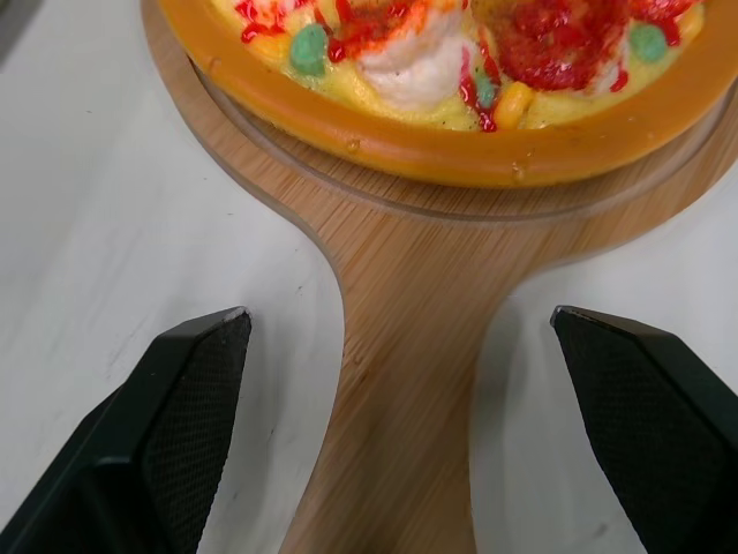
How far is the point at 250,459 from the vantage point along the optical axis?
0.10 metres

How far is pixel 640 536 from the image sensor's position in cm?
7.3

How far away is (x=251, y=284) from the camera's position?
11.4 centimetres

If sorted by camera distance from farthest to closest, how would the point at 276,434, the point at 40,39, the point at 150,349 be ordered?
the point at 40,39, the point at 276,434, the point at 150,349

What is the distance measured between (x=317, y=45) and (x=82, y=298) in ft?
0.27

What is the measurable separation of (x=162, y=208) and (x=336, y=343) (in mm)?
59

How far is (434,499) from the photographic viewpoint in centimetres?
9.2

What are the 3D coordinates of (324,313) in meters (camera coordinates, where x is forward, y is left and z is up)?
(0.113, 0.011, -0.009)

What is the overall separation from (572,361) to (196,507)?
77mm

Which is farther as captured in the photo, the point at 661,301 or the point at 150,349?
the point at 661,301

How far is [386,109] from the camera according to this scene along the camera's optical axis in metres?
0.10

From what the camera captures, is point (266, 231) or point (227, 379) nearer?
point (227, 379)

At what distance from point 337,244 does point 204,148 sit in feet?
0.16

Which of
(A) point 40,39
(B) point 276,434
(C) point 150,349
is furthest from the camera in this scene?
(A) point 40,39

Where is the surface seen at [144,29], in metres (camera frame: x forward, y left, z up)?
(0.126, 0.063, 0.069)

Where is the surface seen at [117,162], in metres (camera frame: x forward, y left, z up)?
(0.122, 0.069, 0.031)

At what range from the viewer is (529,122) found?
0.334 ft

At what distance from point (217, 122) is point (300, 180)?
0.094 feet

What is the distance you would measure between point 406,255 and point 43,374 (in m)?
0.09

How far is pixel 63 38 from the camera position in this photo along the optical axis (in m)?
0.13

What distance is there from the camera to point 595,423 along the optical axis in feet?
0.28

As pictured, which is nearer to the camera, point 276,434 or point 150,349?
point 150,349

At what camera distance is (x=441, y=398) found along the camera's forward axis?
9.8 centimetres
